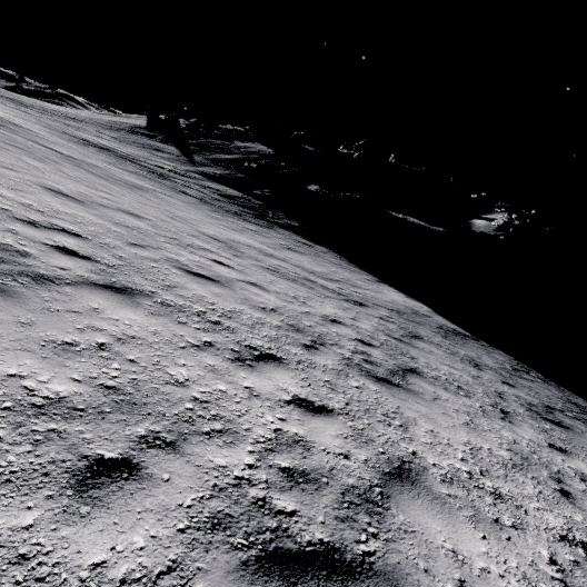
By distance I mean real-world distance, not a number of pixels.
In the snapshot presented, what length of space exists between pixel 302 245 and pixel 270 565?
1778 centimetres

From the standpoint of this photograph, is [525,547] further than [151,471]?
Yes

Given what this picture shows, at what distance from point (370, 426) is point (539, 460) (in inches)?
141

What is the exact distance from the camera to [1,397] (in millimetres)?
2393

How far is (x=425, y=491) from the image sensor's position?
357 centimetres

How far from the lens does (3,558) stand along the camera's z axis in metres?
1.63

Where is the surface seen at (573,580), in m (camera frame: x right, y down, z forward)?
(2.49, 2.54, 3.28)

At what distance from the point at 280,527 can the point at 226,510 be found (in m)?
0.38

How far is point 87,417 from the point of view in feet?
8.40

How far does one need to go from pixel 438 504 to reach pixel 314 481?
138cm

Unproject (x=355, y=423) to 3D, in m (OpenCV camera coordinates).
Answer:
(0.74, 1.52, 4.30)

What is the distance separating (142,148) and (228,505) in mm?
33778

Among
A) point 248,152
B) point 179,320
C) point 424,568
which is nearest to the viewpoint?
point 424,568

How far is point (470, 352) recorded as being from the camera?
13.1 m

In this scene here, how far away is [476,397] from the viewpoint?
25.9 feet

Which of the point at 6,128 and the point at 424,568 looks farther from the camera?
the point at 6,128

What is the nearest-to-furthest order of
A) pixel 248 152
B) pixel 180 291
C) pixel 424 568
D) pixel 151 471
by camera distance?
pixel 151 471
pixel 424 568
pixel 180 291
pixel 248 152

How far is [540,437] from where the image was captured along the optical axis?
23.6 feet

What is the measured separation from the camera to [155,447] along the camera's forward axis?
2582mm

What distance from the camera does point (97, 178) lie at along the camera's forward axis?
506 inches

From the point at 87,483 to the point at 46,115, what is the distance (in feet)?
119

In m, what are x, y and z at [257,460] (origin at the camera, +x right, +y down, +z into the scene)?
(-0.28, 1.32, 2.93)

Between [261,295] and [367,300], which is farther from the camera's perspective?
[367,300]
